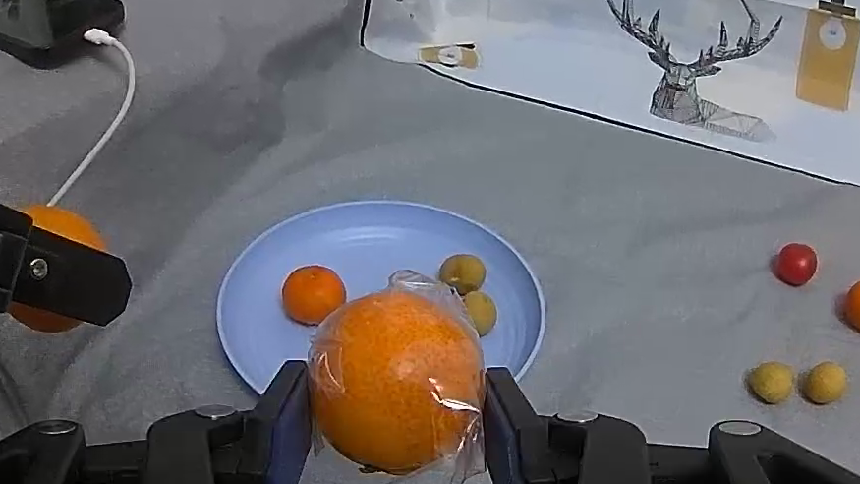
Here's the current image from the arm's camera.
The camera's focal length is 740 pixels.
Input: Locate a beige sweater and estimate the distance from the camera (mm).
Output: not visible
